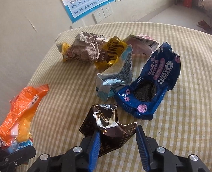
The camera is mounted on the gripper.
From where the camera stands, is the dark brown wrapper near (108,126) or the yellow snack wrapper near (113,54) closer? dark brown wrapper
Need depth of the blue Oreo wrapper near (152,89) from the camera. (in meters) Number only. 0.154
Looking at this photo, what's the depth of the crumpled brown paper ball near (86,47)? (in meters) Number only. 0.203
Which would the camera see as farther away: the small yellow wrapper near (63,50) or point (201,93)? small yellow wrapper near (63,50)
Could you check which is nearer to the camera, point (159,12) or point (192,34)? point (192,34)
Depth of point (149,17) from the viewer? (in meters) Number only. 1.096
